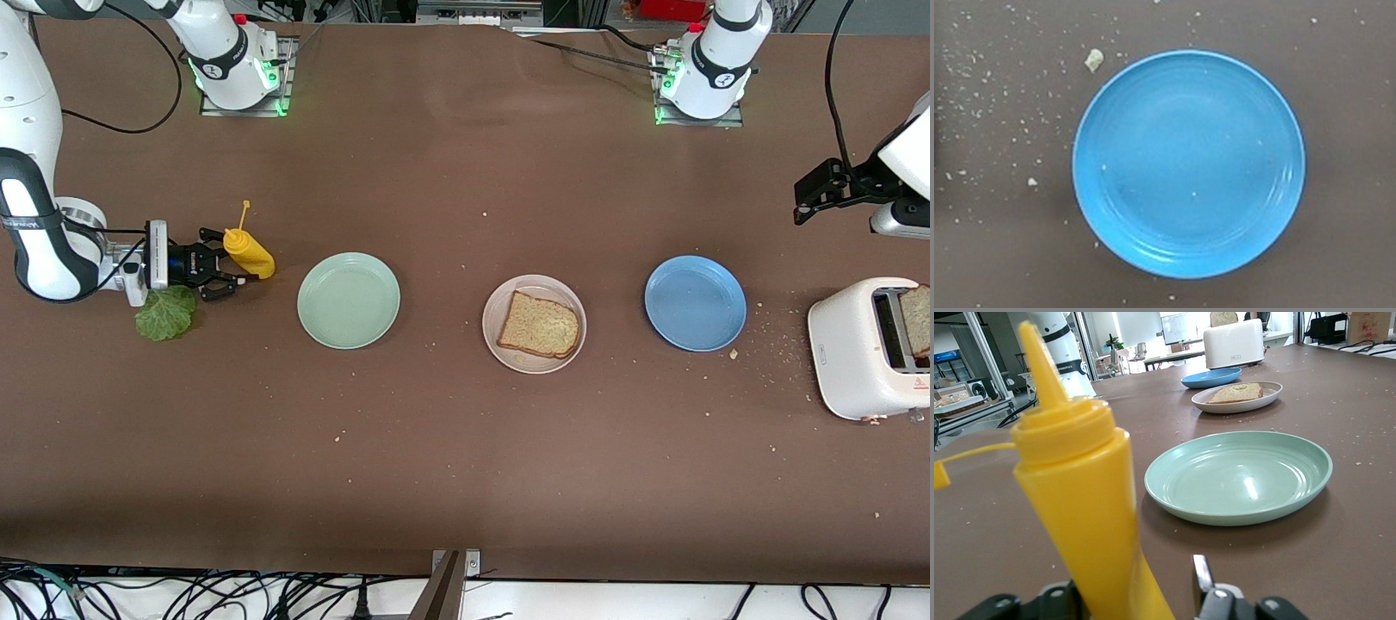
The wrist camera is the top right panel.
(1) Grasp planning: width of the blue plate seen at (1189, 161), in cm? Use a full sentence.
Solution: Measured across, the blue plate seen at (1189, 161) comes to 19.9 cm.
